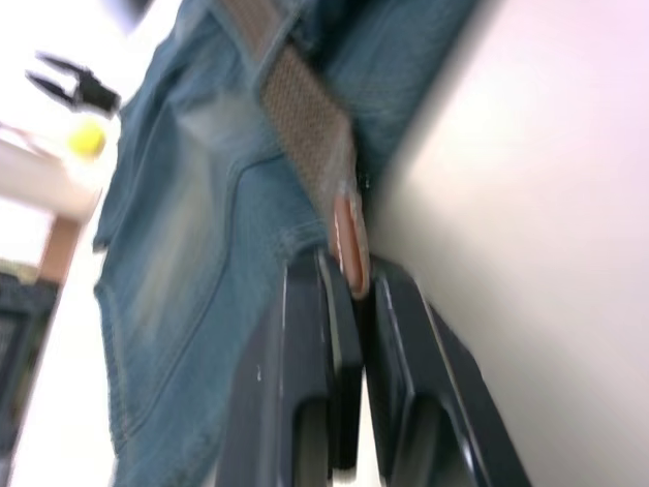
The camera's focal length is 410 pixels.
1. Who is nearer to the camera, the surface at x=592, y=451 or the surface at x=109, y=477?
The closer one is the surface at x=592, y=451.
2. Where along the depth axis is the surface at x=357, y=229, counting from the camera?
8.4 cm from the camera.
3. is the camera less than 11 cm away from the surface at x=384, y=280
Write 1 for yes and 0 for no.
1
